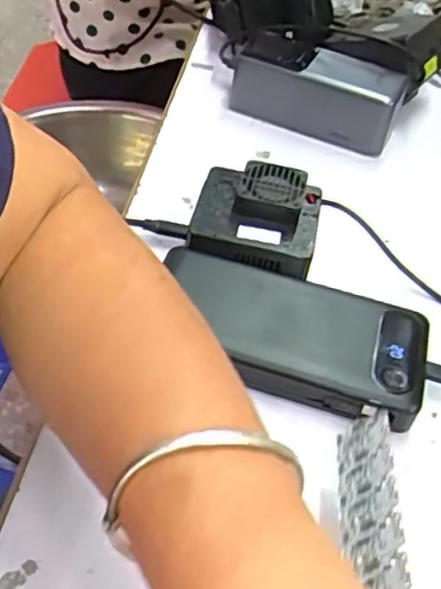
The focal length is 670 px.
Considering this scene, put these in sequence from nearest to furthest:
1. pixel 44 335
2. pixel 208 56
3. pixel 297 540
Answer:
pixel 297 540, pixel 44 335, pixel 208 56

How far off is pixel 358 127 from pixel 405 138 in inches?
2.31

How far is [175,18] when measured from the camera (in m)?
0.880

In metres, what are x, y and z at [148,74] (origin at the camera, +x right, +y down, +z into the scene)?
(-0.098, -0.298, 0.907)

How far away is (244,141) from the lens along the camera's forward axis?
55.7 centimetres

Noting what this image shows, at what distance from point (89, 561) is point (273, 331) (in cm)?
14.8

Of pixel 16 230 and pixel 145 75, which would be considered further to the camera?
pixel 145 75

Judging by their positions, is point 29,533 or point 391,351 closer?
point 29,533

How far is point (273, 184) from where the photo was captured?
423mm

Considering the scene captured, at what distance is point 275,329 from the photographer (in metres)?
0.369

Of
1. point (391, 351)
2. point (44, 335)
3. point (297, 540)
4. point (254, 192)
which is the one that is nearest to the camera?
point (297, 540)

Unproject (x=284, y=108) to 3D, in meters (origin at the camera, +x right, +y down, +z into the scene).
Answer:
(0.051, -0.150, 0.541)

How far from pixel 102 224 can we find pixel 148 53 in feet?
2.213

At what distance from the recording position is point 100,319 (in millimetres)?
236

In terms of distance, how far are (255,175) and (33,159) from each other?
0.192 metres

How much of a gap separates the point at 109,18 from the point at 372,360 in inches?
26.21

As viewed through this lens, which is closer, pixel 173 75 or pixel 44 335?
pixel 44 335

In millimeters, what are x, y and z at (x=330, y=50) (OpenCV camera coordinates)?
(90, -199, 548)

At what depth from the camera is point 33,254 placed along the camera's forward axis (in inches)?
9.60

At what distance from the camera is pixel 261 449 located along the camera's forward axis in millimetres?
212

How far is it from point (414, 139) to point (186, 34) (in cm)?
42.9

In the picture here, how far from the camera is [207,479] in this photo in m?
0.196

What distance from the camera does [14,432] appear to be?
1191 mm
